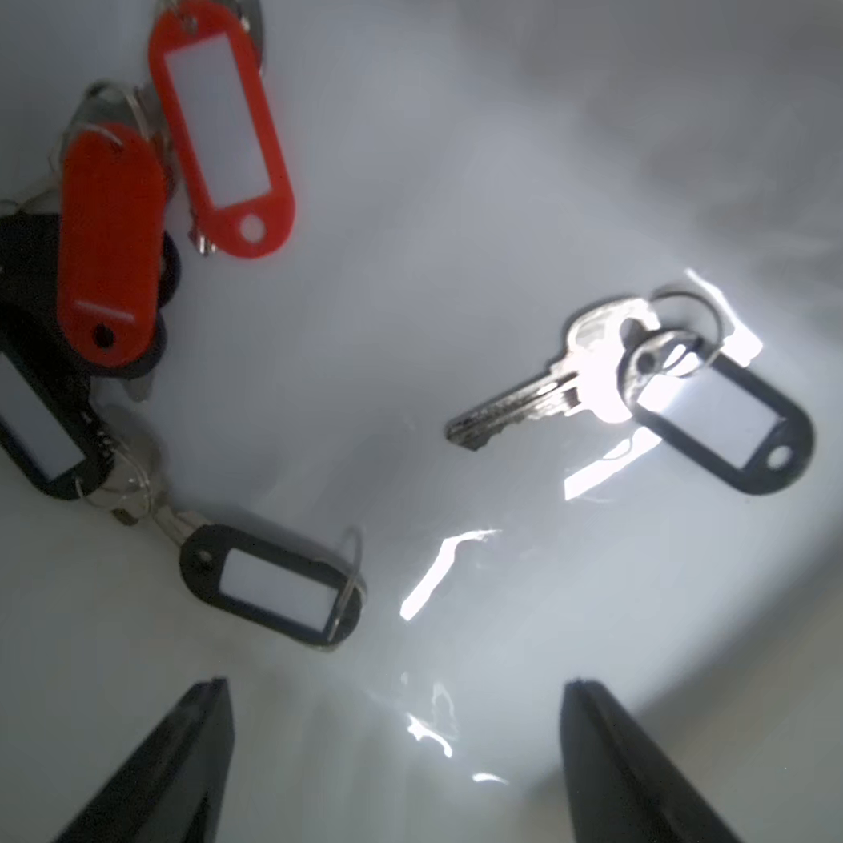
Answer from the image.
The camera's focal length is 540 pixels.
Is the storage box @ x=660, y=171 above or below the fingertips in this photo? The storage box @ x=660, y=171 appears above the fingertips in the photo.
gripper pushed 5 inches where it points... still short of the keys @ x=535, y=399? no
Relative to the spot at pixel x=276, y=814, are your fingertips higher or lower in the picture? The fingertips are higher in the picture.
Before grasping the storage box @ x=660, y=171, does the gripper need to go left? no
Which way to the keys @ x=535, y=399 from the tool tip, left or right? Looks like right.
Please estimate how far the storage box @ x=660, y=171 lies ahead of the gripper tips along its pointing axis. Approx. 0.063 metres.
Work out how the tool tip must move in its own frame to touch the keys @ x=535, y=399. The gripper should go 0.030 metres right, 0.030 metres up and 0.054 metres forward.
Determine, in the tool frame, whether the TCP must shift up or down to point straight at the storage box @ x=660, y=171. Move the gripper up.
